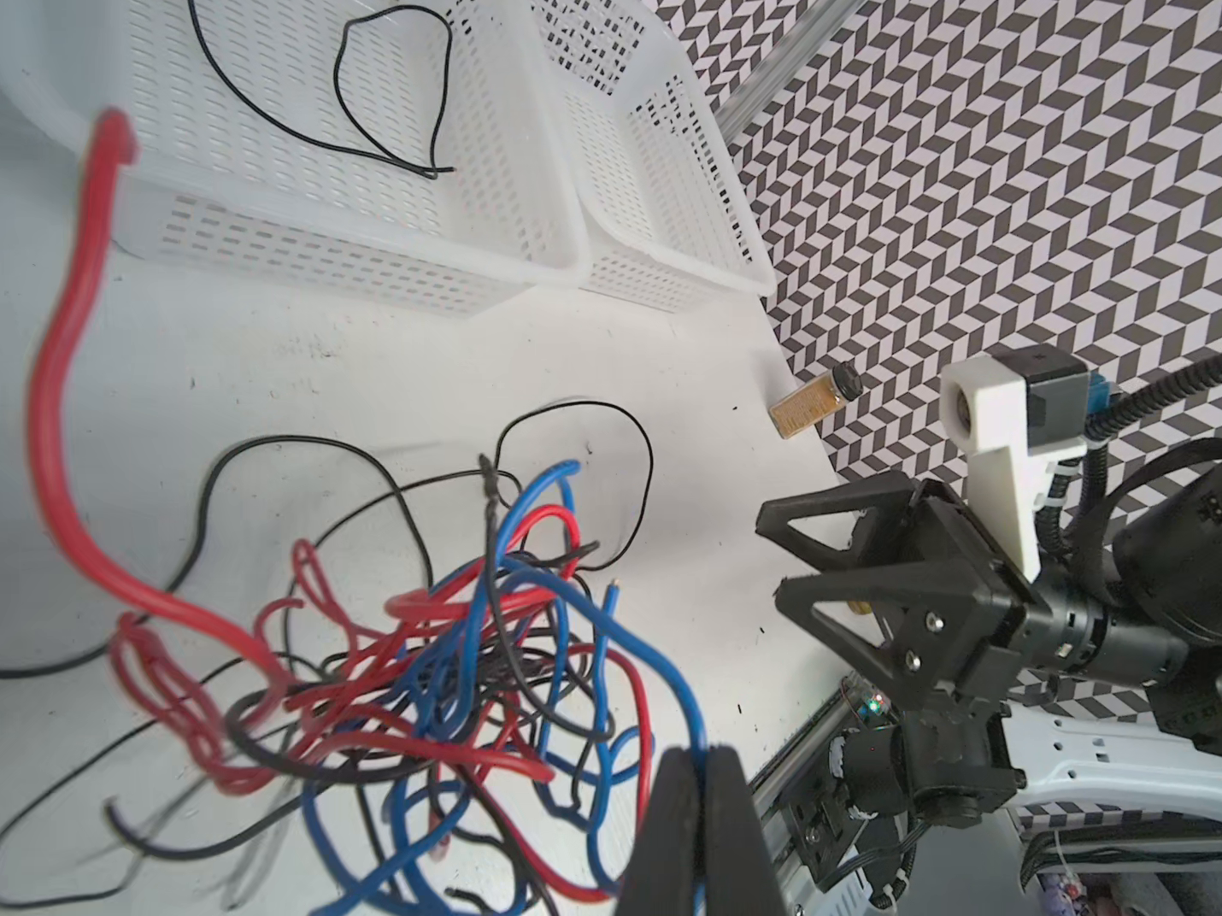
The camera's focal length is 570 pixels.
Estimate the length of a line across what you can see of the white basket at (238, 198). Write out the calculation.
Actual span ≈ 29.7 cm
Opposite edges: (15, 102), (557, 102)
Span in pixels = 557 - 15 = 542 px
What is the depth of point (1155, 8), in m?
0.565
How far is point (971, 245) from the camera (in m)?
0.688
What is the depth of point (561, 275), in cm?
37.9
